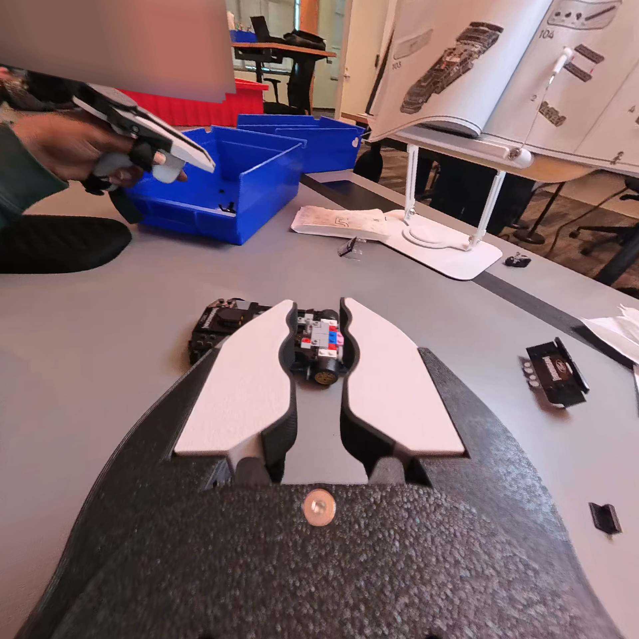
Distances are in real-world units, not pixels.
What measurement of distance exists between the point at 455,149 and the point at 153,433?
42.7 centimetres

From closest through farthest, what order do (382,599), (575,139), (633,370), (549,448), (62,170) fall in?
(382,599)
(549,448)
(575,139)
(633,370)
(62,170)

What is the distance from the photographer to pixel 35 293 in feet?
0.967

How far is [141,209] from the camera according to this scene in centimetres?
39.2

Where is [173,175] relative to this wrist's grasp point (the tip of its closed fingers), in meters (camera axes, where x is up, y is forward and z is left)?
(0.180, 0.206, 0.190)

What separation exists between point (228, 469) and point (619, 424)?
33.9 centimetres

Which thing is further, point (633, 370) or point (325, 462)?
point (633, 370)

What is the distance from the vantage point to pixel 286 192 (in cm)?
52.5

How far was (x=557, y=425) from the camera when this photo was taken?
0.231 m

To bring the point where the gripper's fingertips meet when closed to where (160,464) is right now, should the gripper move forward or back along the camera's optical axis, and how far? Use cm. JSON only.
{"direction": "back", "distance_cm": 8.4}

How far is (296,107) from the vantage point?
3351 mm

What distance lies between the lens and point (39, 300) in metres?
0.286

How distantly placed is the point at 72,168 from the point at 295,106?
3987 mm

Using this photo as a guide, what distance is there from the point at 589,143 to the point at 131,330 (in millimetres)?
482

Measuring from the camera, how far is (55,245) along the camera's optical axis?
331mm

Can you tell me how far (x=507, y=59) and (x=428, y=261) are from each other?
0.752 feet

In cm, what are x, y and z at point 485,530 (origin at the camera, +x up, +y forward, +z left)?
(-3.7, 4.7, -2.9)

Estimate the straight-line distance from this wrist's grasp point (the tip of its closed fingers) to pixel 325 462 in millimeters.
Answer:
121

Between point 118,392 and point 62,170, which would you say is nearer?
point 118,392

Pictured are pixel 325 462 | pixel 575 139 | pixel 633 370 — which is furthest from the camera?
pixel 633 370

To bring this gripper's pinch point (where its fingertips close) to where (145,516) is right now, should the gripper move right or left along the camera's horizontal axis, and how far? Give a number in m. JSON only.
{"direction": "left", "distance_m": 0.033}

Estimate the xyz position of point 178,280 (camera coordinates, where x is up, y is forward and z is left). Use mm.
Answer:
(49, 334, 176)

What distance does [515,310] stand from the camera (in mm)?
351

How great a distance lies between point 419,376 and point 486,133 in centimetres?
36.8

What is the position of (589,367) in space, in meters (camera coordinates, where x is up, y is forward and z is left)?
(-0.051, 0.285, -0.287)

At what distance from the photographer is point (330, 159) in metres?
0.740

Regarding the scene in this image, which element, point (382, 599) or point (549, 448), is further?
point (549, 448)
